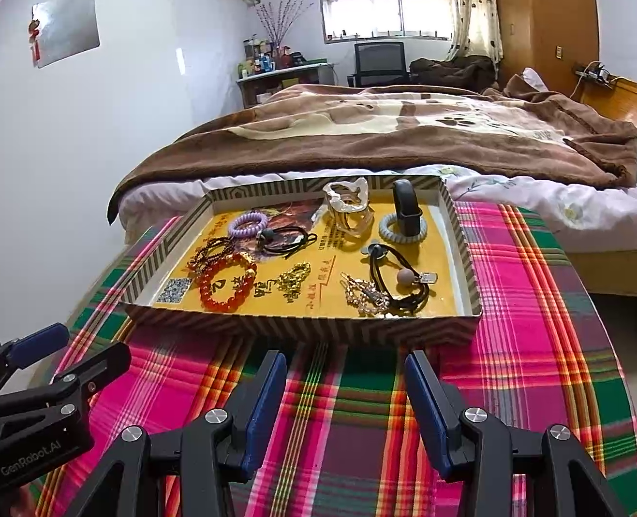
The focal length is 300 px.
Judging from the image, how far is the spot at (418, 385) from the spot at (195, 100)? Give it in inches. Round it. 88 inches
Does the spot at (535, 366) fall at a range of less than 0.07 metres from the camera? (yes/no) No
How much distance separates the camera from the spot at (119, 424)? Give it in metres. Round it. 0.18 metres
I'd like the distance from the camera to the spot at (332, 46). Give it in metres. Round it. 2.20 metres
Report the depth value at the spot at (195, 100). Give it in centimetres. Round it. 176 centimetres
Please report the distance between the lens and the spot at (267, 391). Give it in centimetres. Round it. 9 centimetres
